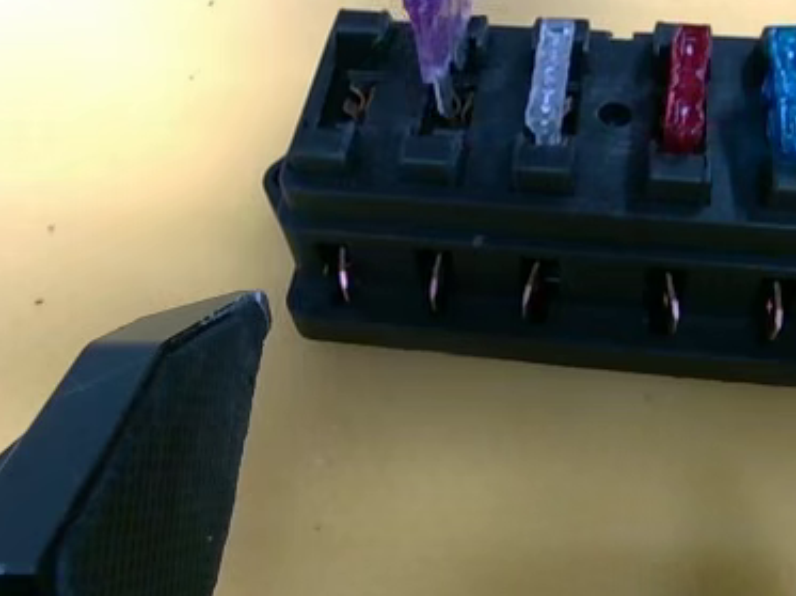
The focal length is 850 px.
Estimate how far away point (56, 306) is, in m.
0.14
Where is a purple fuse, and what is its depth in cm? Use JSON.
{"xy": [438, 3], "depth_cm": 10.5}
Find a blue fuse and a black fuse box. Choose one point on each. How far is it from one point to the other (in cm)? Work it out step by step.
Blue fuse: pixel (788, 45), depth ≈ 11.2 cm
Black fuse box: pixel (453, 233), depth ≈ 11.5 cm
Offset in the image plane ≈ 5.1 cm
Depth offset = 11.5 - 11.2 = 0.3 cm
Total distance = √(offset in the image plane² + depth offset²) = √(5.1² + 0.3²) = 5.1 cm
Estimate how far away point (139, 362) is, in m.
0.07
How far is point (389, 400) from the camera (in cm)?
12.7
